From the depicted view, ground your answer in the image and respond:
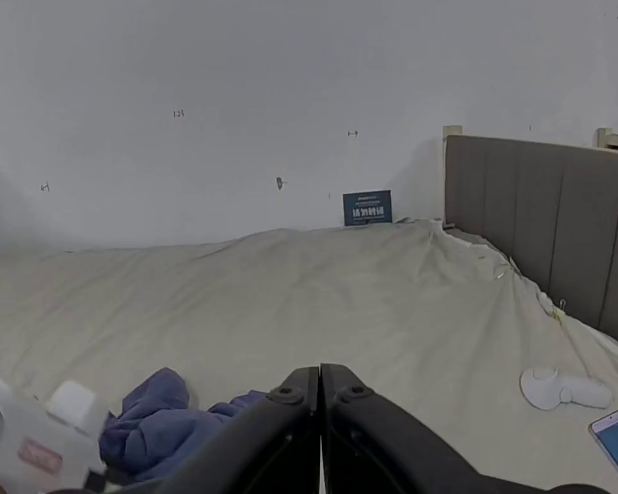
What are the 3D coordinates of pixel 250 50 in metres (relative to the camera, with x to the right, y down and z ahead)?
(-0.209, -0.667, 1.104)

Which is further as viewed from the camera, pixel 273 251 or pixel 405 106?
pixel 405 106

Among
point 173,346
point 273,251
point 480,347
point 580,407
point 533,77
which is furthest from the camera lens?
point 533,77

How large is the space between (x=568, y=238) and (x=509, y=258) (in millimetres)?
202

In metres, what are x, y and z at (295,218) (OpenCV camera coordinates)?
(-0.047, -0.101, 1.295)

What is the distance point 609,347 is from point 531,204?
0.355 metres

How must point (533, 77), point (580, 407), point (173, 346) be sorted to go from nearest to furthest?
point (580, 407), point (173, 346), point (533, 77)

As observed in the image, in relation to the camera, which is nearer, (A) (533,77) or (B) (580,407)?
(B) (580,407)

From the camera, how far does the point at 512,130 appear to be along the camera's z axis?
48.04 inches

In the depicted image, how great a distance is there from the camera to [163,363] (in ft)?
1.874

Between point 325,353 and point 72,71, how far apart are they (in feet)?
4.414

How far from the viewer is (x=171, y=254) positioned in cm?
112.1

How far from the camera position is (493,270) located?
72.1 centimetres

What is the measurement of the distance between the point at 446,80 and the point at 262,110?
0.678 m

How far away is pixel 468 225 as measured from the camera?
0.988 metres

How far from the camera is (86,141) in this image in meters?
1.170

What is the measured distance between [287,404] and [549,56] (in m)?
1.643

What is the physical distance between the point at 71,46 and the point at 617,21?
2.407m

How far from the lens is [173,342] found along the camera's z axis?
2.071ft

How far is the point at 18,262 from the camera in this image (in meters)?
1.108

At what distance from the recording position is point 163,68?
3.629 ft

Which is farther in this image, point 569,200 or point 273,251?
point 273,251

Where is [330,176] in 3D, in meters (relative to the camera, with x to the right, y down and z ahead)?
(0.074, -0.247, 1.254)
